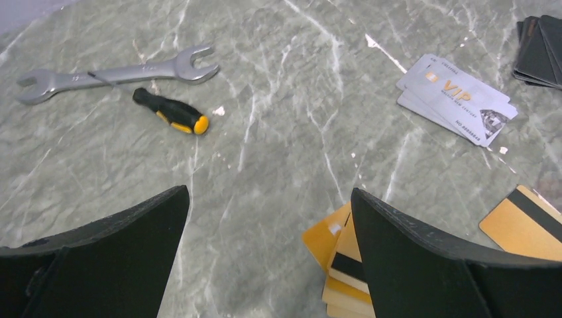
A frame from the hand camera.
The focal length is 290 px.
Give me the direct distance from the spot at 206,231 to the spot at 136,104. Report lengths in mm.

160 mm

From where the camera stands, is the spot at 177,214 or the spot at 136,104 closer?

the spot at 177,214

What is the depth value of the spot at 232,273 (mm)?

222 mm

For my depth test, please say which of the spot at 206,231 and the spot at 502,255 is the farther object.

the spot at 206,231

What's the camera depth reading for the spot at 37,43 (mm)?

350 mm

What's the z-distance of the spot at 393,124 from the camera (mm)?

263 mm

